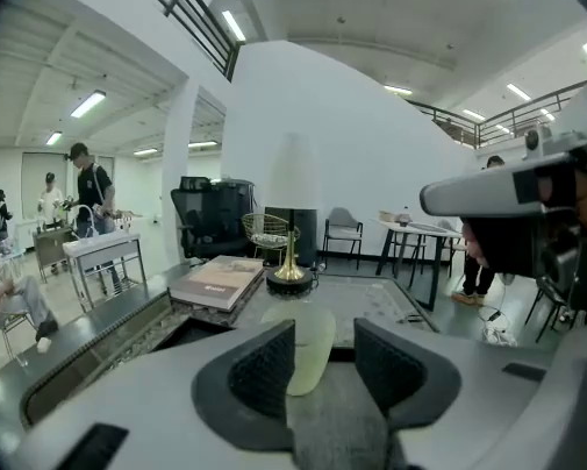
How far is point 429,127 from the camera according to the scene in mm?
2044

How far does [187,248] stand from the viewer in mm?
1388

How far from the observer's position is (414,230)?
1.058 metres

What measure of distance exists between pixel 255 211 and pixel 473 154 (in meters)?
5.542

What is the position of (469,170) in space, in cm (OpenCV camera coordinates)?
(449.1, -174.4, 307.1)

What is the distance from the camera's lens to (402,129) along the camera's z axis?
2140 millimetres

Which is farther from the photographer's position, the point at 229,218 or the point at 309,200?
the point at 229,218

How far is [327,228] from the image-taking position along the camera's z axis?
224.2 centimetres

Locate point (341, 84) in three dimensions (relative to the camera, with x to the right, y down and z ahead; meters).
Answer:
(0.649, -2.339, 2.155)

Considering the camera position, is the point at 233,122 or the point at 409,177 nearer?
the point at 409,177

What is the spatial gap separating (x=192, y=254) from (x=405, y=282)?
227.8cm

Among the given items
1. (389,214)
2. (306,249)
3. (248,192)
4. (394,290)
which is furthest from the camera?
(248,192)

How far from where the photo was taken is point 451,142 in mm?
2014

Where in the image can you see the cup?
[310,350]

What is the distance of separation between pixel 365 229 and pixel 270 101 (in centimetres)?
249.7

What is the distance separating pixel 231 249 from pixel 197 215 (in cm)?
63.5

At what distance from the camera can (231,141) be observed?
8.555ft

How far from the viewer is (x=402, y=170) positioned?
2.262 meters
